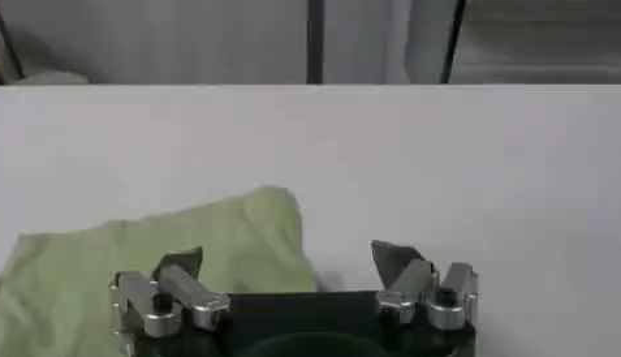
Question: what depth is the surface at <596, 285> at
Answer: 243mm

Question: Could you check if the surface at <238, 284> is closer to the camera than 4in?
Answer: no

